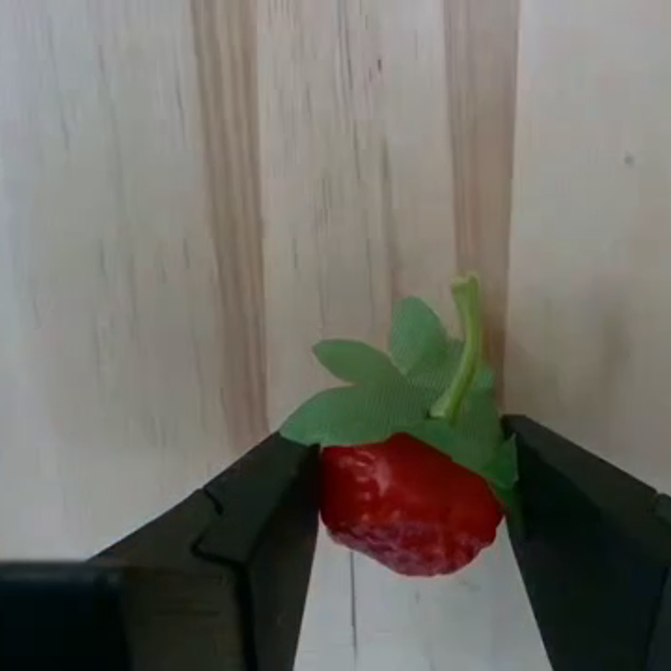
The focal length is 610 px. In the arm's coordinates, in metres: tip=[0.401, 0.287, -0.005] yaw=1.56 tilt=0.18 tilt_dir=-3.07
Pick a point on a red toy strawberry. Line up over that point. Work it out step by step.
Red toy strawberry: pixel (418, 457)
Where the gripper would land: (422, 446)
Error right in the picture ≈ -0.001 m
Error up in the picture ≈ 0.004 m
Picture right, in the arm's axes = (cos(yaw), sin(yaw)) = (cos(1.56), sin(1.56)) = (0.011, 1.000)
Picture up, in the arm's axes = (-sin(yaw), cos(yaw)) = (-1.000, 0.011)
Move = error right × picture right + error up × picture up = -0.001 × (0.011, 1.000) + 0.004 × (-1.000, 0.011) = (-0.004, -0.001) m
Goal = tip + move = (0.401, 0.287) + (-0.004, -0.001) = (0.397, 0.286) m
Length of the move = √((-0.004)² + (-0.001)²) = 0.004 m
Lined up before the move (within 0.02 m)? 0.004 < 0.02, so yes
